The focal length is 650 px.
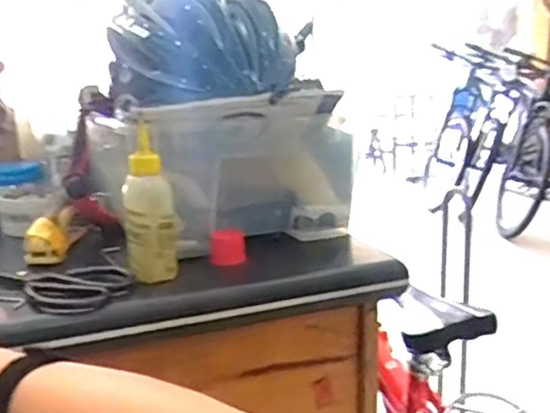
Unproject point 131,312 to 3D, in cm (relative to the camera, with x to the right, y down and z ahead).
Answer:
(-12.4, 9.1, 56.3)

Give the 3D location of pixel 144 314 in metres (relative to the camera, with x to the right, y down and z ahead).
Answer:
(-0.113, 0.094, 0.568)

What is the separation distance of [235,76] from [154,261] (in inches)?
7.65

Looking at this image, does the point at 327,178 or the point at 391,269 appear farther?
the point at 327,178

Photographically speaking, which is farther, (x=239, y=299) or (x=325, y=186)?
(x=325, y=186)

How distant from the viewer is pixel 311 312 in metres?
0.64

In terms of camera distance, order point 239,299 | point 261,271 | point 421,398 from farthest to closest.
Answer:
point 421,398 → point 261,271 → point 239,299

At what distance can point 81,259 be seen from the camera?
804 millimetres

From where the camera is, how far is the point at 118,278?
0.60m

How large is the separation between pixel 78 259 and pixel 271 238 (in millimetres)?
258

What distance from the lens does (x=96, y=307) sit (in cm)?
55.7

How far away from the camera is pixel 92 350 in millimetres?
566

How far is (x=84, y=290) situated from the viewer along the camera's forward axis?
572mm

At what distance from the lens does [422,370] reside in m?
1.17

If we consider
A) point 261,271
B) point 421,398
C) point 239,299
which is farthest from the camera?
point 421,398

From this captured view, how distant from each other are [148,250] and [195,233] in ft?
0.28

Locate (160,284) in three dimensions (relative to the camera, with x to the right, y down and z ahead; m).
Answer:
(-0.105, 0.072, 0.601)

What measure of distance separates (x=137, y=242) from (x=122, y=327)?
0.254ft

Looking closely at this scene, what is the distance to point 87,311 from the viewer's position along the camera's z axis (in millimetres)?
553

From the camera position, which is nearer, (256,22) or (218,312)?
(218,312)

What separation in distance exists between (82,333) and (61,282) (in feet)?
0.18

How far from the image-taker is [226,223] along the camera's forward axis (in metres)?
0.68

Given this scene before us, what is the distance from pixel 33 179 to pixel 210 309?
0.38 m
